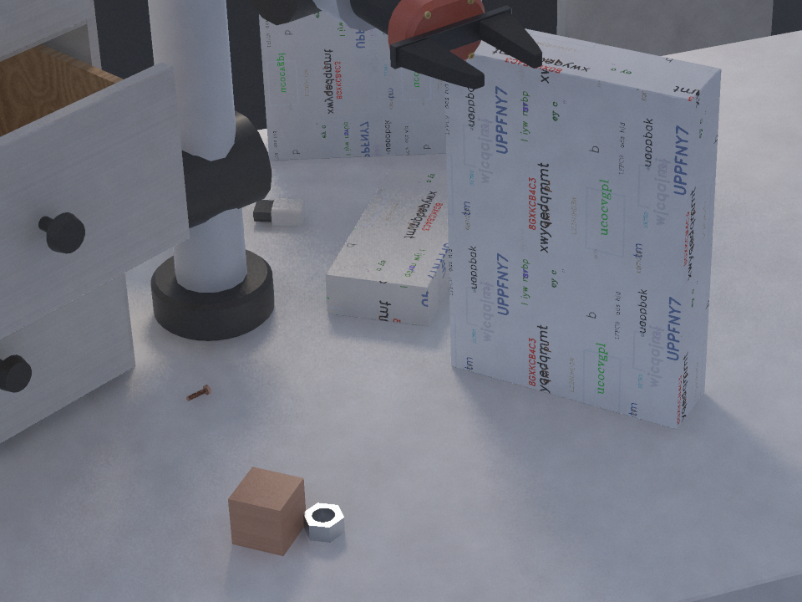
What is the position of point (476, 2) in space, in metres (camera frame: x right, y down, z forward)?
(0.048, -0.190, 1.399)

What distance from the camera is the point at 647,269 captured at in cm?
157.7

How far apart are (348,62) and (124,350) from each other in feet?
1.309

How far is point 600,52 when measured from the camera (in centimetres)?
155.6

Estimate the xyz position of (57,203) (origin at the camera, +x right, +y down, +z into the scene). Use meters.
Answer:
(-0.230, -0.065, 1.472)

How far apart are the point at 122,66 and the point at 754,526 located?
2772 mm

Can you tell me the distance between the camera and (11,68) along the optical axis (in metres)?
1.633

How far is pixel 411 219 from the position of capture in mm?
1838

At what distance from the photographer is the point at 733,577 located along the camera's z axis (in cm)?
149.0

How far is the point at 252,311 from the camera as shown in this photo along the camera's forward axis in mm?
1755

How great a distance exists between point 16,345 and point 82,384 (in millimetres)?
83

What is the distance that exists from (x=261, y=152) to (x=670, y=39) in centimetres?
172.9

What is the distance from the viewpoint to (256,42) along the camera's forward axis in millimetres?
4202

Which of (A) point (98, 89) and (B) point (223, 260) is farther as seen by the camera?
(B) point (223, 260)

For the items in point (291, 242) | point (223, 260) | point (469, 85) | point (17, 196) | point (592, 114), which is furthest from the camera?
point (291, 242)

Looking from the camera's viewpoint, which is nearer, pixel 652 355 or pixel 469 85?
pixel 469 85

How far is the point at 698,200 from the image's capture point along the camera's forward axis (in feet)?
5.099

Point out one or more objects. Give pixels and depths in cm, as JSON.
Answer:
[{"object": "nut", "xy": [323, 522], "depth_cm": 153.2}]
